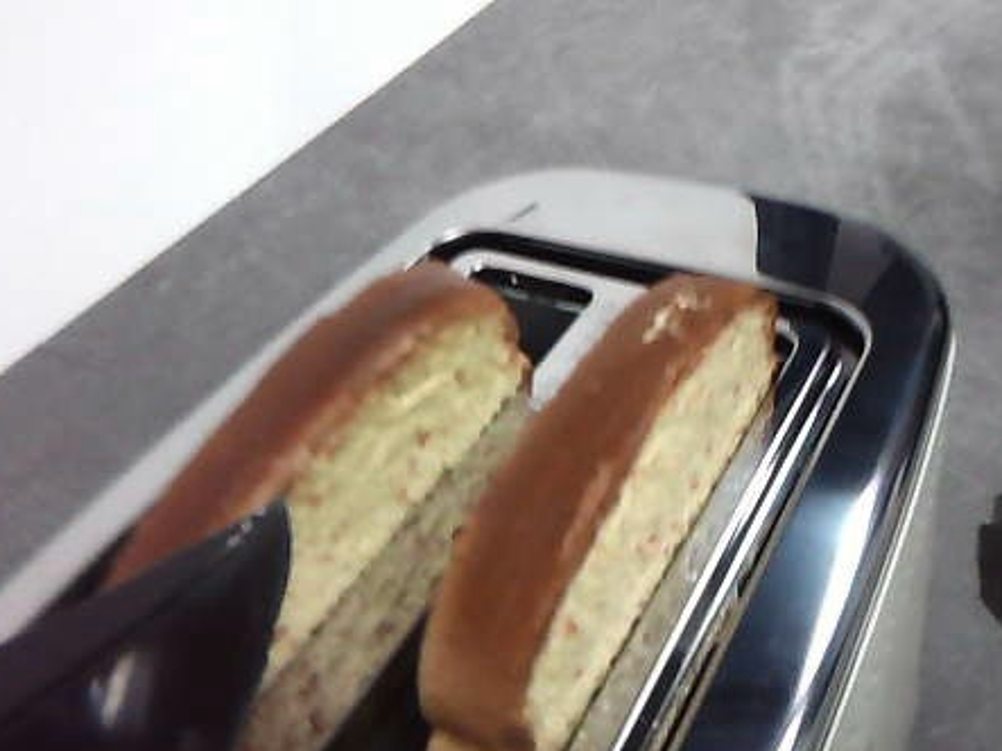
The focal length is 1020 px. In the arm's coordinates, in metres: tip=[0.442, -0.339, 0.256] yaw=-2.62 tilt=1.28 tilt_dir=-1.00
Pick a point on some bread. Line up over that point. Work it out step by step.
Bread: pixel (582, 519)
Where the gripper would land: (690, 747)
Error right in the image ~ -0.010 m
Error up in the image ~ 0.014 m
Image right, in the arm's axes = (cos(yaw), sin(yaw)) = (cos(-2.62), sin(-2.62)) = (-0.867, -0.498)
Image up, in the arm's axes = (-sin(yaw), cos(yaw)) = (0.498, -0.867)
Move = error right * image right + error up * image up = -0.010 * (-0.867, -0.498) + 0.014 * (0.498, -0.867) = (0.016, -0.007) m
Target = tip + move = (0.442, -0.339) + (0.016, -0.007) = (0.458, -0.346) m
Length of the move = sqrt(0.016**2 + (-0.007)**2) = 0.017 m
Already lined up (within 0.02 m)? 0.017 < 0.02, so yes
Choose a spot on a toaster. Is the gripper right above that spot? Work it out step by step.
Toaster: pixel (743, 734)
Where the gripper would land: (690, 747)
Error right in the image ~ 0.008 m
Error up in the image ~ 0.002 m
Image right, in the arm's axes = (cos(yaw), sin(yaw)) = (cos(-2.62), sin(-2.62)) = (-0.867, -0.498)
Image up, in the arm's axes = (-sin(yaw), cos(yaw)) = (0.498, -0.867)
Move = error right * image right + error up * image up = 0.008 * (-0.867, -0.498) + 0.002 * (0.498, -0.867) = (-0.006, -0.006) m
Target = tip + move = (0.442, -0.339) + (-0.006, -0.006) = (0.436, -0.345) m
Length of the move = sqrt((-0.006)**2 + (-0.006)**2) = 0.008 m
Lined up (within 0.02 m)? 0.008 < 0.02, so yes
